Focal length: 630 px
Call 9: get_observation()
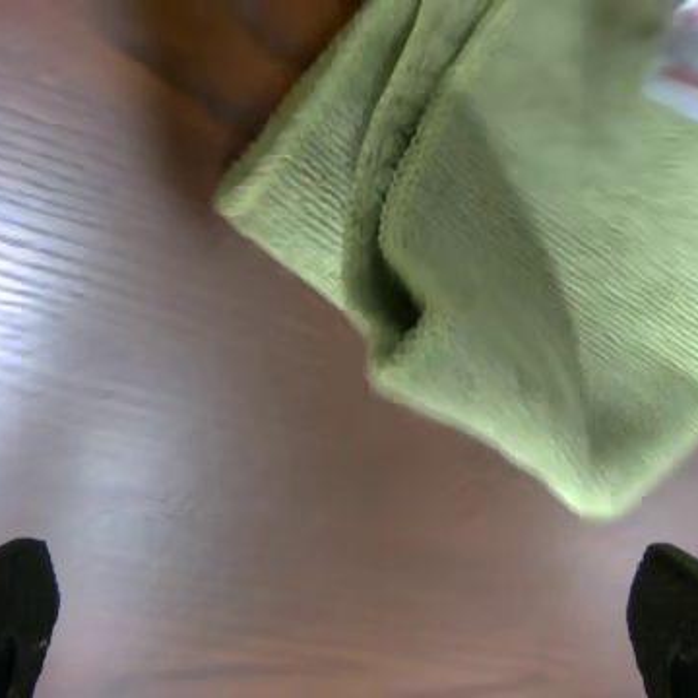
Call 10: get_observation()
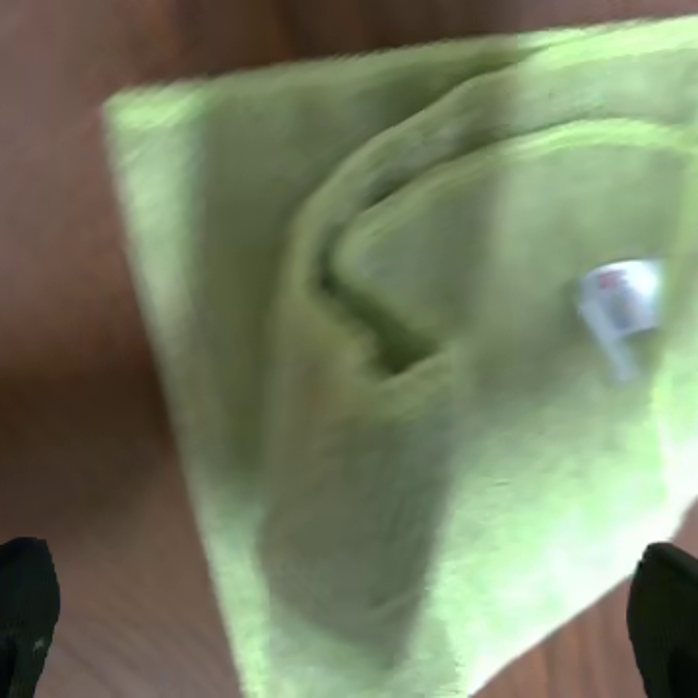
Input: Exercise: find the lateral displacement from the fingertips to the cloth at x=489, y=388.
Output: Right: 3.5 cm.
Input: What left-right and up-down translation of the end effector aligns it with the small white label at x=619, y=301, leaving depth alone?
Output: Right: 7.0 cm; up: 1.5 cm.
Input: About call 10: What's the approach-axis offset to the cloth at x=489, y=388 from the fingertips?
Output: 5.4 cm.
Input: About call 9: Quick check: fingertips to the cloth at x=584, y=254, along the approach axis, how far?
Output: 8.8 cm.
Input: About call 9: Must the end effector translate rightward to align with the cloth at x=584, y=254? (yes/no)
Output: Yes.
